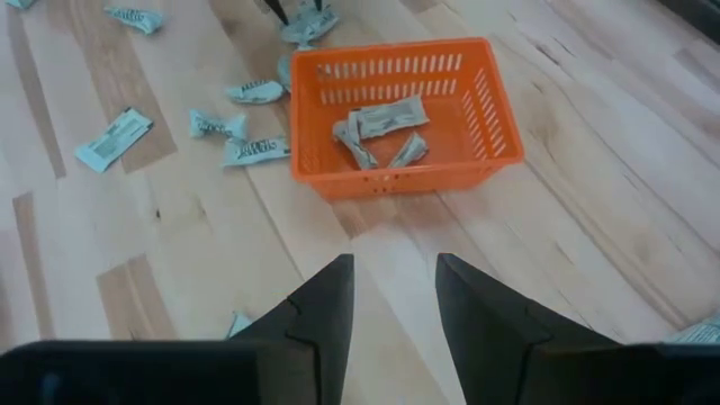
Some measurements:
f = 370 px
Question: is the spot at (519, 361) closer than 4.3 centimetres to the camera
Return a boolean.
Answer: false

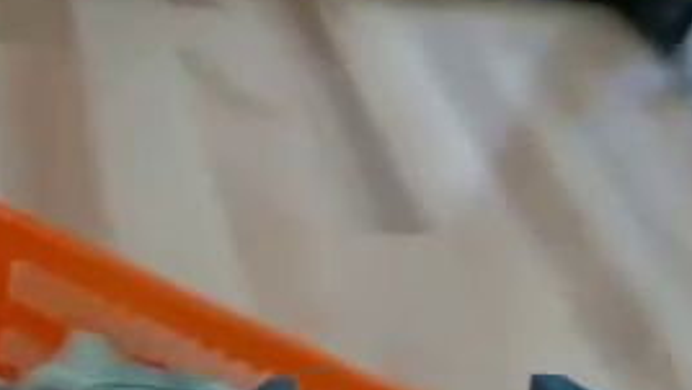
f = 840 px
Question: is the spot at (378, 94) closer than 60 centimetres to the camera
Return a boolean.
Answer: true

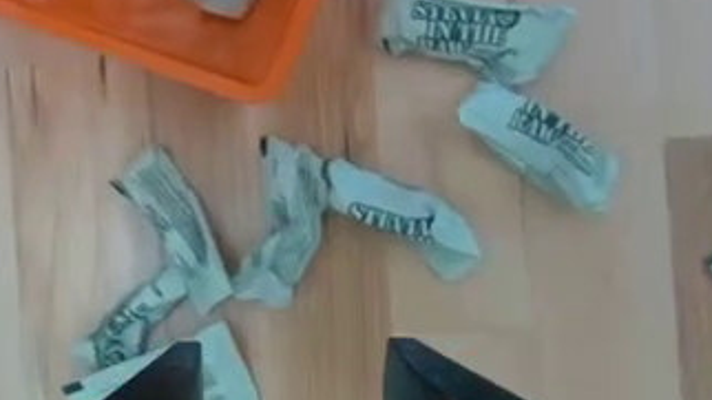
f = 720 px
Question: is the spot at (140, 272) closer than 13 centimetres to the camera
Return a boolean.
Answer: false

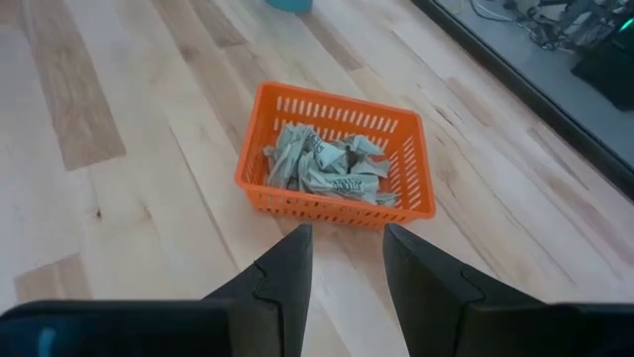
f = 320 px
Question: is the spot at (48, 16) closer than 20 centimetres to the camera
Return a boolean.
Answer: false

